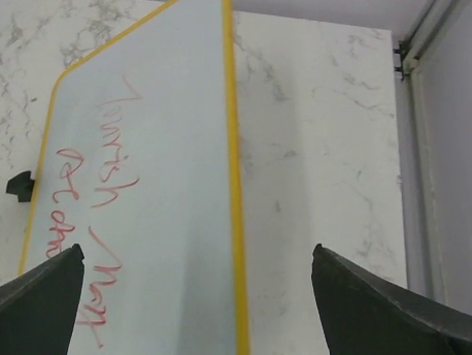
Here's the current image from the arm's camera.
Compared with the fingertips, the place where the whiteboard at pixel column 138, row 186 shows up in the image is higher.
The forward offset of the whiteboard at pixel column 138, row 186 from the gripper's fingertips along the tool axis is 11 centimetres.
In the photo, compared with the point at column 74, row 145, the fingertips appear lower.
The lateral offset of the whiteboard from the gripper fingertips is 4 centimetres left.
